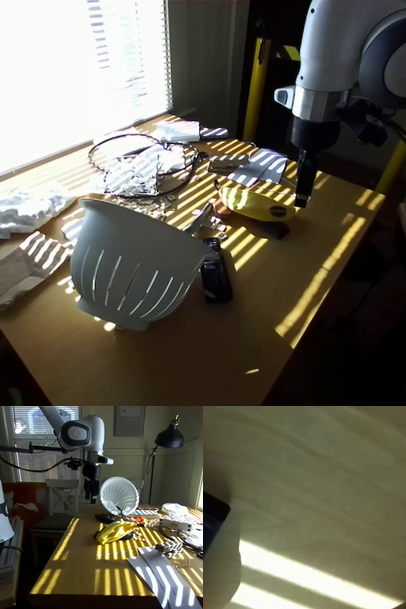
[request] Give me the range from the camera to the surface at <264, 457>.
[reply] 30.7 centimeters.
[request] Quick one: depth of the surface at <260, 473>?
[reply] 31.0 centimeters.
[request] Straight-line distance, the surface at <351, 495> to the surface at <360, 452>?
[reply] 3.0 centimeters.
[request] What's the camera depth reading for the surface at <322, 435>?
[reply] 31.0 centimeters.
